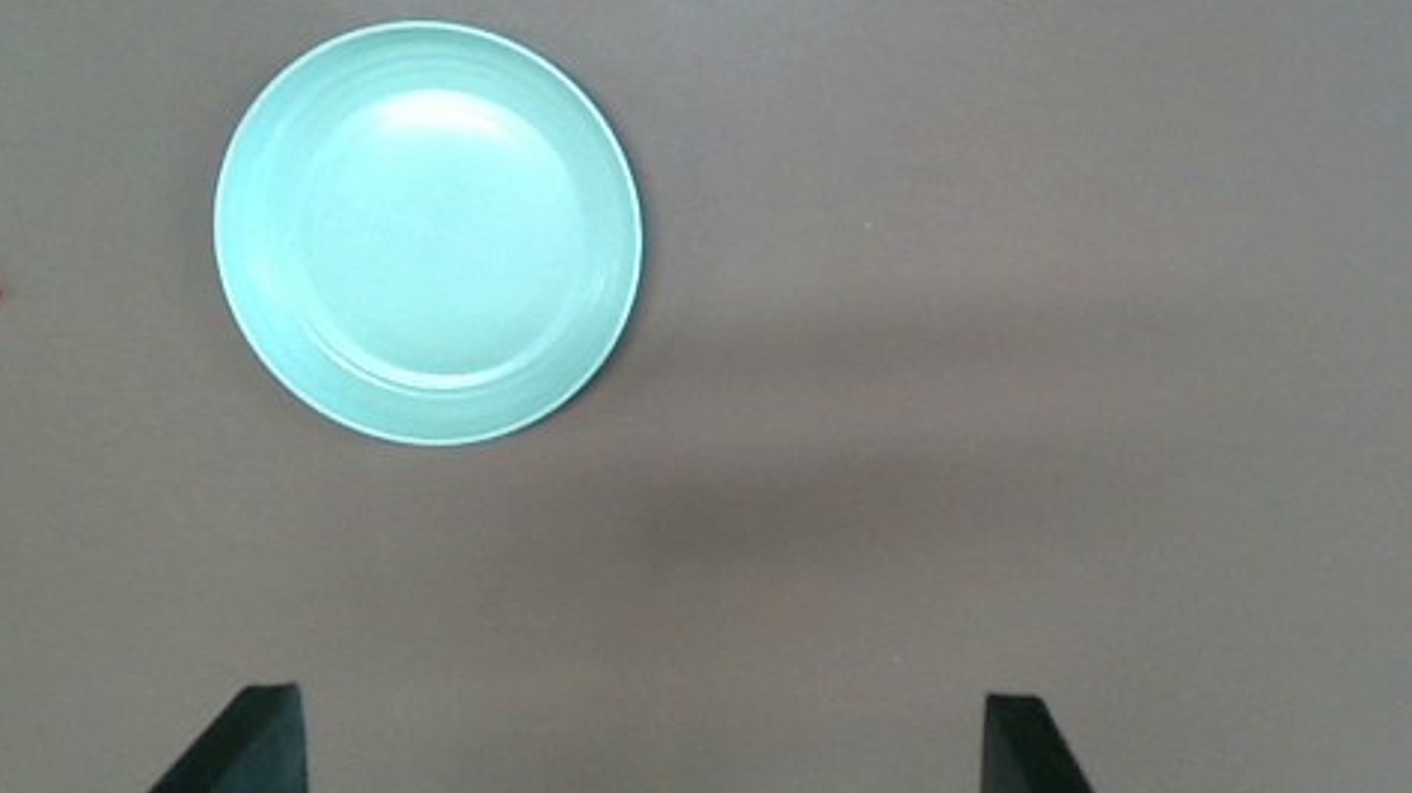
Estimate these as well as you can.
Operator: Is the breadth of the blue plate smaller than 40 cm? (Y/N)
Robot: Y
